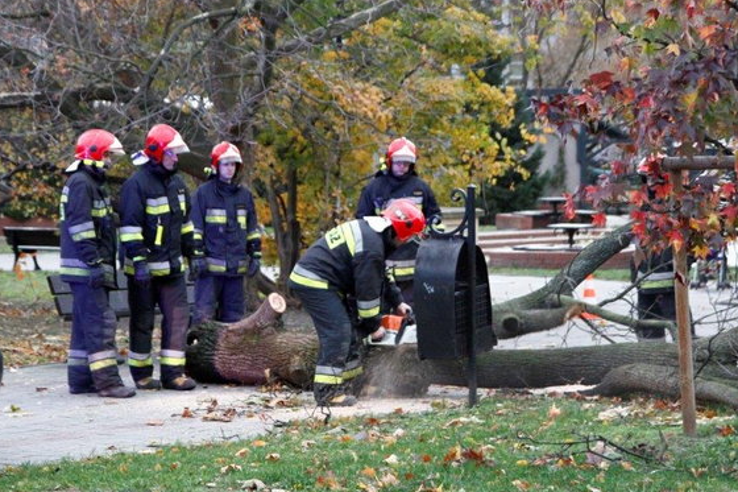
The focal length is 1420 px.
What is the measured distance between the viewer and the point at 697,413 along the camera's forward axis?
30.6 ft

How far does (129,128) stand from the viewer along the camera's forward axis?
1536 cm

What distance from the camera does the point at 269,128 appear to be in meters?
17.5

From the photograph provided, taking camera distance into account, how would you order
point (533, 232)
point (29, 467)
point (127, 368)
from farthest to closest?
point (533, 232)
point (127, 368)
point (29, 467)

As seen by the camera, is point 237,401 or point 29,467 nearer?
point 29,467

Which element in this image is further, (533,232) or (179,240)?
(533,232)

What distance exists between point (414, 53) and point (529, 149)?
65.4 feet

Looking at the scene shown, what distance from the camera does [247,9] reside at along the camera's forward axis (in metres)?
15.0

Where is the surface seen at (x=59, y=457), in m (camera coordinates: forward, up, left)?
(8.77, -1.31, 1.91)

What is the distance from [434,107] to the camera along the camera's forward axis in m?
18.8

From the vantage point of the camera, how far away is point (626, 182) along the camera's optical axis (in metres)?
7.41

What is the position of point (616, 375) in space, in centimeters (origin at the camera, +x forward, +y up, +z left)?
(1032, -93, -178)

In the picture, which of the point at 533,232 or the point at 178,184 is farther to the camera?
the point at 533,232

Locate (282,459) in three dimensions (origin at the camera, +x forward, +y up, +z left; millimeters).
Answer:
(8013, -1203, 487)

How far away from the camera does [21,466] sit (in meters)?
8.22

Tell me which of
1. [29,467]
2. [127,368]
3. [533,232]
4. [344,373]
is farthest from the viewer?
[533,232]

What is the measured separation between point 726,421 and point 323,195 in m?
10.1

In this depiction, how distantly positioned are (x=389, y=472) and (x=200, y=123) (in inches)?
342

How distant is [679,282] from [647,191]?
624 mm

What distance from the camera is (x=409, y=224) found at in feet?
34.0

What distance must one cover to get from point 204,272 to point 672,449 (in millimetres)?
7200

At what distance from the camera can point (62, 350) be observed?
50.9ft

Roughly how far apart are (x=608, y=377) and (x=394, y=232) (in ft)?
6.16
